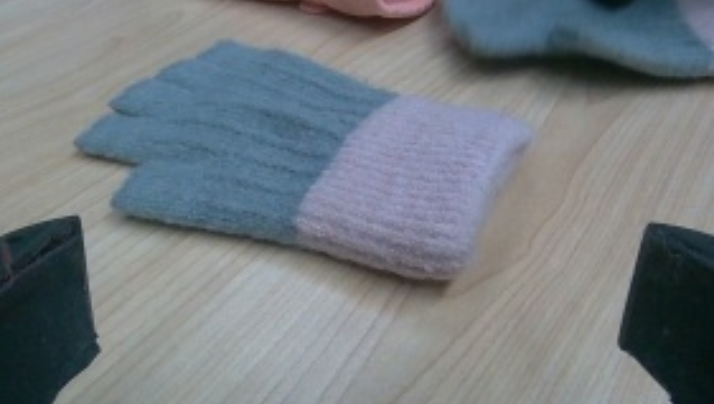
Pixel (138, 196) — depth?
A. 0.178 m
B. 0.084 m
A
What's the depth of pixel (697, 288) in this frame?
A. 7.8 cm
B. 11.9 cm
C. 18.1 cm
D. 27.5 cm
A
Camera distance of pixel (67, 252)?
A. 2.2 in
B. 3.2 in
B
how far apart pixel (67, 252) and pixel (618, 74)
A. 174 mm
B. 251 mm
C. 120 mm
B
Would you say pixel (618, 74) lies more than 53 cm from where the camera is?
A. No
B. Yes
A
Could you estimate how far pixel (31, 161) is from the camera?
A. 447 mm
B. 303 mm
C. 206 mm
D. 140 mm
C
